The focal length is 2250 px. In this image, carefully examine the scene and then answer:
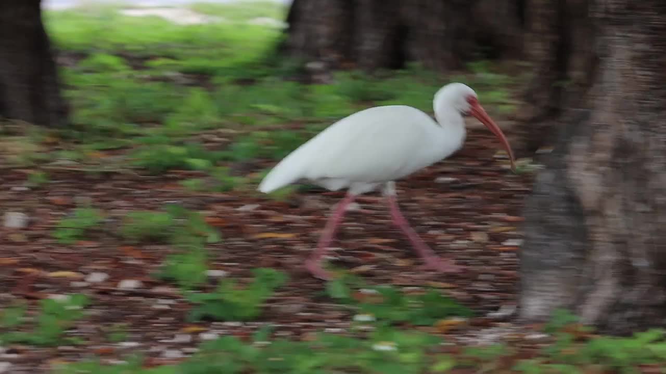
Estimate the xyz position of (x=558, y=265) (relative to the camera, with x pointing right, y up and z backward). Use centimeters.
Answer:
(98, -34, -978)

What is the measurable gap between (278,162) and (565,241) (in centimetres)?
571

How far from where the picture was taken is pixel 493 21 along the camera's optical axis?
21406mm

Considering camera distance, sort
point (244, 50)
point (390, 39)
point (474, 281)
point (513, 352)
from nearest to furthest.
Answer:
point (513, 352)
point (474, 281)
point (390, 39)
point (244, 50)

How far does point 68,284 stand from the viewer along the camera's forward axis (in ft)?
37.8

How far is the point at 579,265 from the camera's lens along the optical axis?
9680 millimetres

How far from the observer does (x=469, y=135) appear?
16.6 meters

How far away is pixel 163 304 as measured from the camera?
11.0 metres

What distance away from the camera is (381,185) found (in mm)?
13242

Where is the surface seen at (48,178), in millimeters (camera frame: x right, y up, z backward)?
(-1845, 56, -14625)

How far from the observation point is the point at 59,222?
13.1m

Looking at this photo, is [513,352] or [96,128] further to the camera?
[96,128]

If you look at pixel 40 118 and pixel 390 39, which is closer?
pixel 40 118

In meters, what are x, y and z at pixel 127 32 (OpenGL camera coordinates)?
(-2.42, 1.83, -26.61)

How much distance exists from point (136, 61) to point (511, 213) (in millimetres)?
9727

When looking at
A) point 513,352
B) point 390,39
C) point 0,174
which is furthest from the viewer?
point 390,39

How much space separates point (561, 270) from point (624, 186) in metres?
0.57

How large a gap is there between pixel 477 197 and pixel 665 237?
5.10 metres

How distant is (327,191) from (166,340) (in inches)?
179

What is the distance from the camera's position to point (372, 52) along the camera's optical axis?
67.2ft

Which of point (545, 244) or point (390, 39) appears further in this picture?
point (390, 39)

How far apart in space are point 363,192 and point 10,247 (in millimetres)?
2215

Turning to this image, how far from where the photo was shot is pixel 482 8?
839 inches
